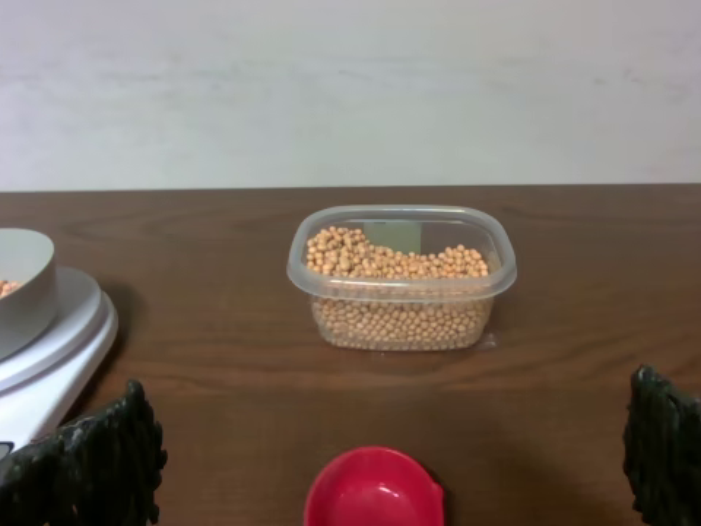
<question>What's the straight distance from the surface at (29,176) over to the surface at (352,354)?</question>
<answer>20.5 in.</answer>
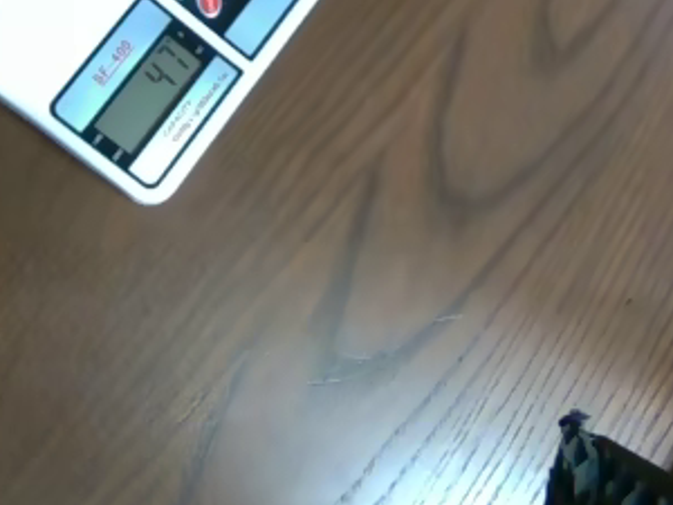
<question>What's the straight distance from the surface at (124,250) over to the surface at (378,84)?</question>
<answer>5.6 in.</answer>
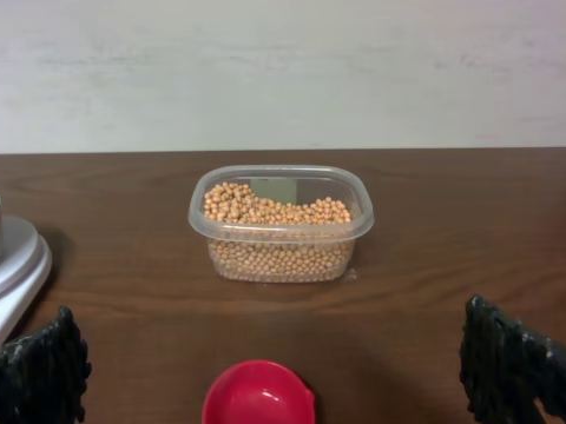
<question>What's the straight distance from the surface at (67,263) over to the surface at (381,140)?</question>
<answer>19.0 in.</answer>
